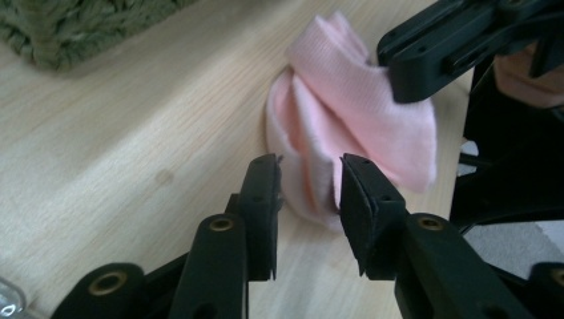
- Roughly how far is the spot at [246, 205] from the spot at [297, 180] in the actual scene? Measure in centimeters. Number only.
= 3.7
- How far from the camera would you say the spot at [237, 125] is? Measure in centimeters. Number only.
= 12.7
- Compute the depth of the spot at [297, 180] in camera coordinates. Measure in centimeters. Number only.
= 10.6
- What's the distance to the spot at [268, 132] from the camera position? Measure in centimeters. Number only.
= 13.1
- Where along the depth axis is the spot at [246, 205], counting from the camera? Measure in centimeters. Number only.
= 7.2
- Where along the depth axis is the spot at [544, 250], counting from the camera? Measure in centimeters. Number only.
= 152.1
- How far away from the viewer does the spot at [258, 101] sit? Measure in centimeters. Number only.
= 13.7
